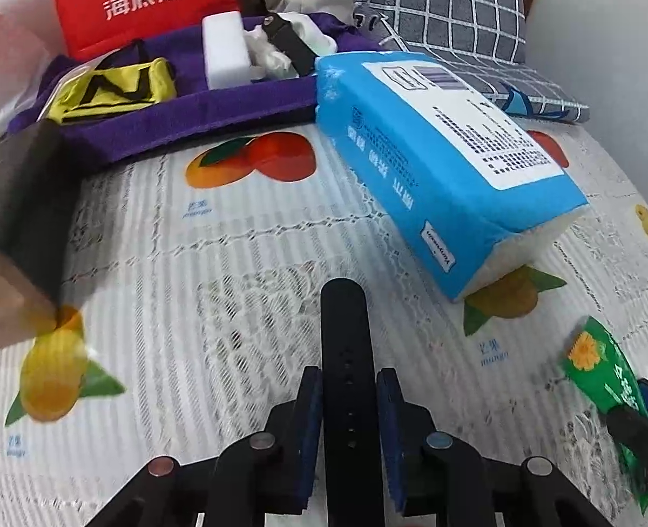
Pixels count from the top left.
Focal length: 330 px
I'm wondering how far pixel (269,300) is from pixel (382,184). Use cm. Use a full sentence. The direct distance between pixel (382,184) and pixel (269,300) works out to 8.4 cm.
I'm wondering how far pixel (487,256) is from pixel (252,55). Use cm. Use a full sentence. The direct distance between pixel (252,55) and pixel (487,256) works out to 23.8 cm.
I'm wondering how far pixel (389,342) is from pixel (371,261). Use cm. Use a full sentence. The direct distance between pixel (371,261) and pixel (389,342) works out to 4.4 cm.
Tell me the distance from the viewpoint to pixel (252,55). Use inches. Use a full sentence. The distance between the lens and pixel (252,55) is 9.1 in.
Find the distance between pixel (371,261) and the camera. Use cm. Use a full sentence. The range from the camera to pixel (371,261) is 16.6 cm.
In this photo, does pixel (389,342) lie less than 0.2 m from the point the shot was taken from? yes
